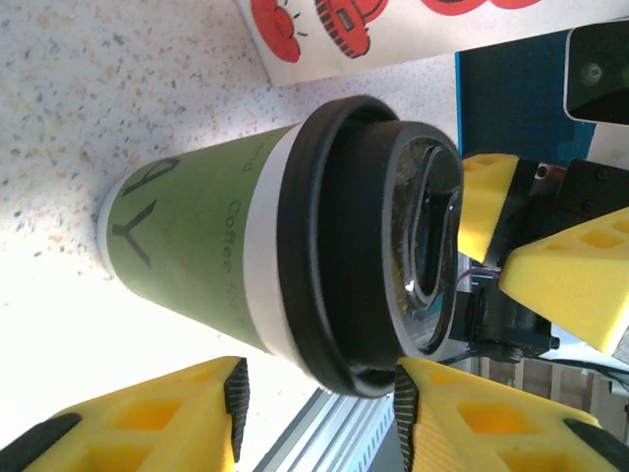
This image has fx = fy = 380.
| the tabletop at (49, 325) vs the takeout coffee at (198, 256) closest | The takeout coffee |
| direct distance the tabletop at (49, 325)–the takeout coffee at (198, 256) | 81mm |
| less depth (the point at (533, 79) vs the point at (107, 56)) | The point at (107, 56) |
| the point at (352, 30) vs the point at (204, 206) closest | The point at (204, 206) |
| which nearer the point at (579, 278) or the point at (215, 50) | The point at (579, 278) |
| 3D distance between the point at (204, 206) and the point at (196, 248) | 12mm |
| distance camera to the point at (196, 248) | 109mm |
